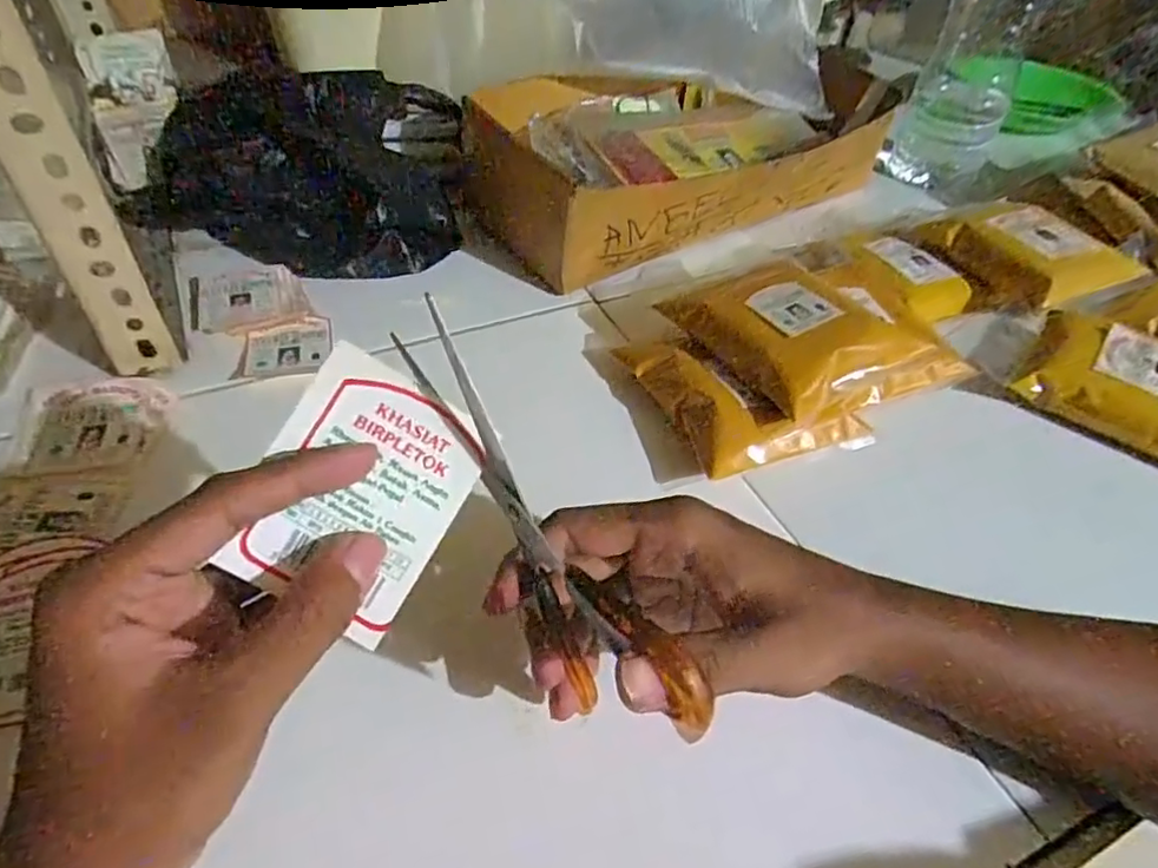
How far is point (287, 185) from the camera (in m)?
0.473
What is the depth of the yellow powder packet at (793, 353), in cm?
41.4
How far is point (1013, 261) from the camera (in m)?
0.490
